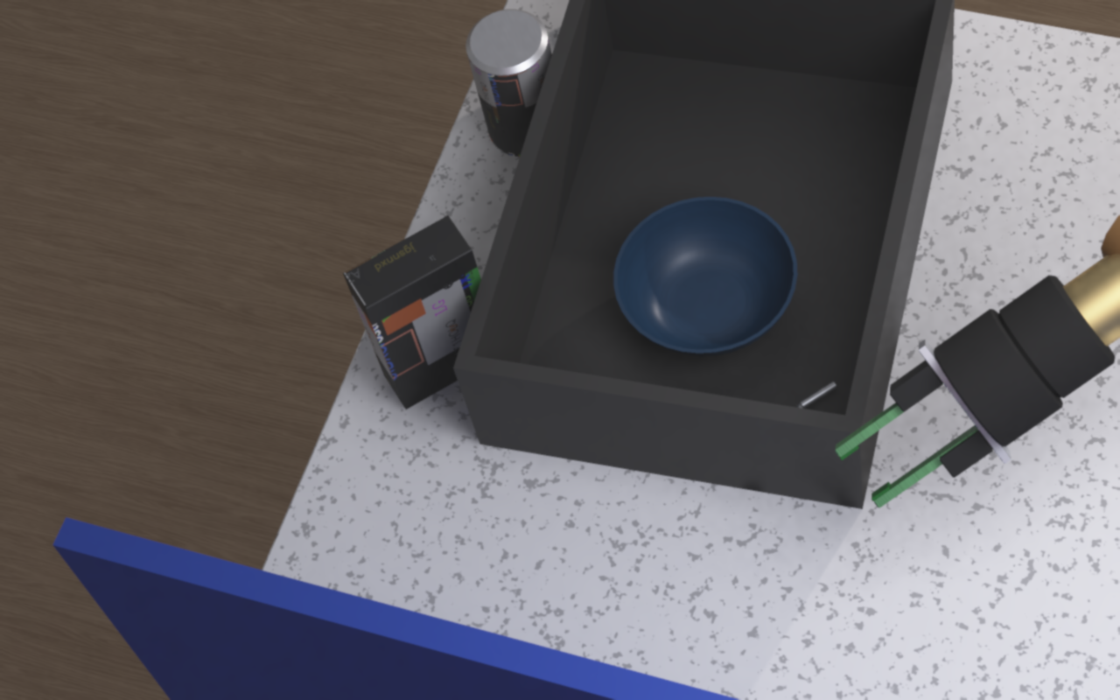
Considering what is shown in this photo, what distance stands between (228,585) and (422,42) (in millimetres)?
1688

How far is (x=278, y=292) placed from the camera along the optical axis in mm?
2805

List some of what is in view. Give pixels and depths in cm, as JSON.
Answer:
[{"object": "can", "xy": [508, 73], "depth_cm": 177.7}]

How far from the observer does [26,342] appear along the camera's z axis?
9.241ft

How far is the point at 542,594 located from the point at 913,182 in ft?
1.35

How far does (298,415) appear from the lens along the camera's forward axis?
2711 mm

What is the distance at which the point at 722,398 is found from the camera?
1604mm

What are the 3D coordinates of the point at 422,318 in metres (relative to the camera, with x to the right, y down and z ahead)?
(-0.103, -0.024, 1.687)

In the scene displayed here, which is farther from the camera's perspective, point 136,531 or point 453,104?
point 453,104

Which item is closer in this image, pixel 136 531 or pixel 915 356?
pixel 915 356

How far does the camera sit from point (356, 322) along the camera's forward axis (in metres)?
2.77

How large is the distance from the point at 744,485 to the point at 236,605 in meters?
0.46

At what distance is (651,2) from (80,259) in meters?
1.24

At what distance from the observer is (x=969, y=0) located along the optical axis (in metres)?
2.89

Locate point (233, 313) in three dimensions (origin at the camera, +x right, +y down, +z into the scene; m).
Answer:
(-0.406, -0.045, 2.798)

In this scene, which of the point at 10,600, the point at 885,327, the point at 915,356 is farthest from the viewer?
the point at 10,600

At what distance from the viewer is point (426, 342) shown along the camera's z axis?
171.5 centimetres

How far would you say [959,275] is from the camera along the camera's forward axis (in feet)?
5.80
